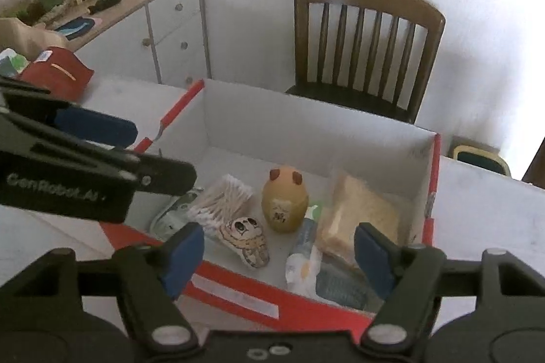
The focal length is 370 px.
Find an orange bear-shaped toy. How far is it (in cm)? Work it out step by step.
Location: (286, 202)
Endpoints: (261, 199), (308, 199)
Span in pixels = 308 − 261 = 47 px
True span ≈ 4.7 cm
Depth = focal length × true span ÷ span in pixels = 370 × 4.7 ÷ 47 = 37.0 cm
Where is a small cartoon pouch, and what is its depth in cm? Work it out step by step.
Location: (247, 238)
Endpoints: (228, 222), (269, 258)
Span in pixels = √((269 − 228)² + (258 − 222)²) = 55 px
True span ≈ 5.4 cm
Depth = focal length × true span ÷ span in pixels = 370 × 5.4 ÷ 55 = 36.3 cm
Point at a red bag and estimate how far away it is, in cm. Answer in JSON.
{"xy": [55, 71], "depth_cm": 53.2}
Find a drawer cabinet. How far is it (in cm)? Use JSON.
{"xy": [141, 25], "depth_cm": 89.5}
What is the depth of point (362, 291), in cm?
30.1
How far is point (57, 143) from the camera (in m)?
0.118
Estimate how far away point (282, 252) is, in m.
0.359
